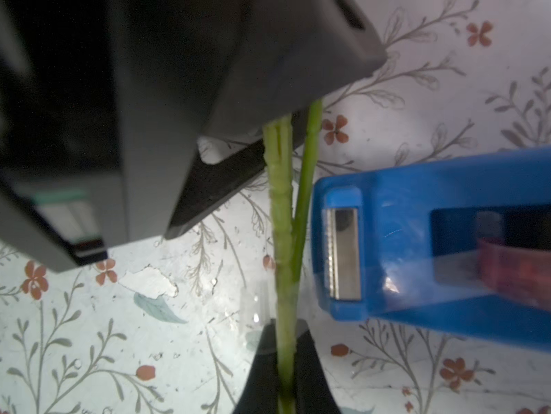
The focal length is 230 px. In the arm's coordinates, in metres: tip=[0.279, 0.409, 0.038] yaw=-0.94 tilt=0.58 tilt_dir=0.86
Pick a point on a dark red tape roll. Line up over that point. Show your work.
Dark red tape roll: at (548, 276)
Where the gripper would land: (293, 319)
Error right in the picture ≈ 0.067 m
Error up in the picture ≈ 0.030 m
Picture right, in the arm's axes = (cos(yaw), sin(yaw)) = (cos(-0.94), sin(-0.94)) = (0.590, -0.808)
Picture up, in the arm's axes = (-sin(yaw), cos(yaw)) = (0.808, 0.590)
Move = error right · picture right + error up · picture up = 0.067 · (0.590, -0.808) + 0.030 · (0.808, 0.590) = (0.064, -0.036) m
Target = tip + move = (0.279, 0.409) + (0.064, -0.036) = (0.343, 0.373) m
Length of the move = √(0.064² + (-0.036)²) = 0.073 m
Already lined up (within 0.02 m)? 0.073 ≥ 0.02, so no
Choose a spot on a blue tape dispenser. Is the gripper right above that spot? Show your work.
Blue tape dispenser: at (424, 200)
Where the gripper would land: (293, 319)
Error right in the picture ≈ 0.047 m
Error up in the picture ≈ 0.050 m
Picture right, in the arm's axes = (cos(yaw), sin(yaw)) = (cos(-0.94), sin(-0.94)) = (0.590, -0.808)
Picture up, in the arm's axes = (-sin(yaw), cos(yaw)) = (0.808, 0.590)
Move = error right · picture right + error up · picture up = 0.047 · (0.590, -0.808) + 0.050 · (0.808, 0.590) = (0.068, -0.008) m
Target = tip + move = (0.279, 0.409) + (0.068, -0.008) = (0.347, 0.401) m
Length of the move = √(0.068² + (-0.008)²) = 0.068 m
Lined up (within 0.02 m)? 0.068 ≥ 0.02, so no
